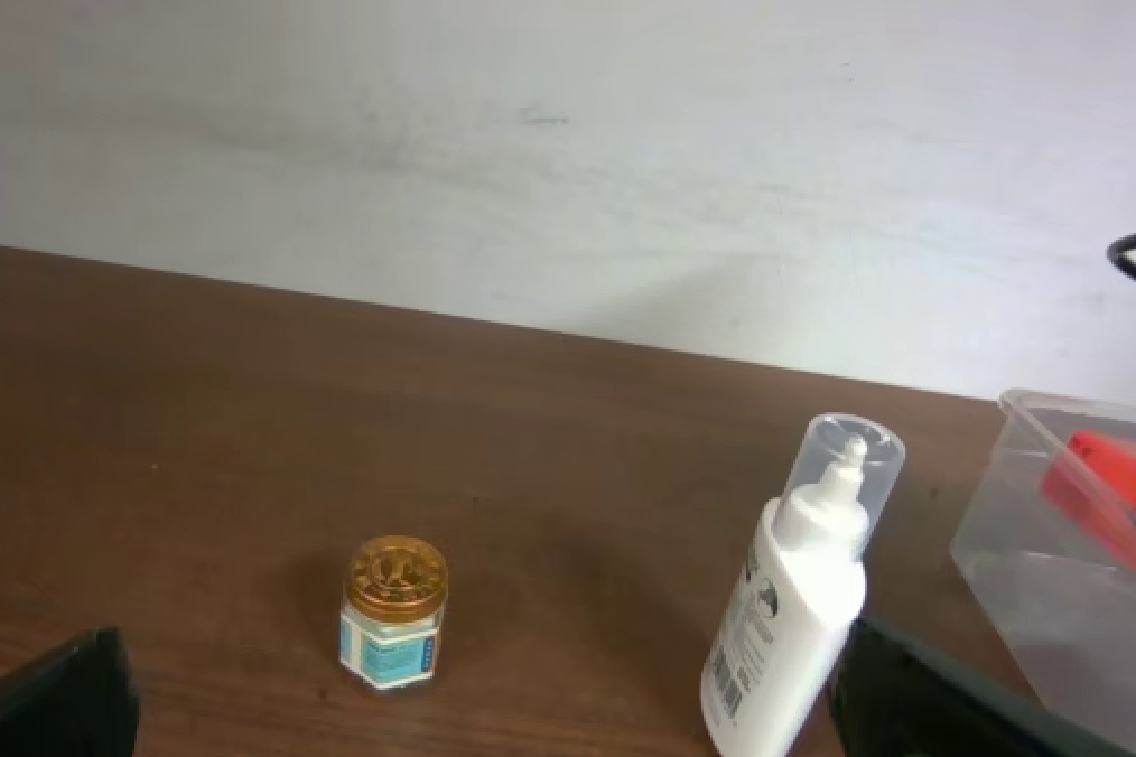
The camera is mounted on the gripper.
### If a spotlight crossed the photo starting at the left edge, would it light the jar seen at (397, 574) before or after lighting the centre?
Before

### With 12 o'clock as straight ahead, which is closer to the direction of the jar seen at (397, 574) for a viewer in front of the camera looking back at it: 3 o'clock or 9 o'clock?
3 o'clock

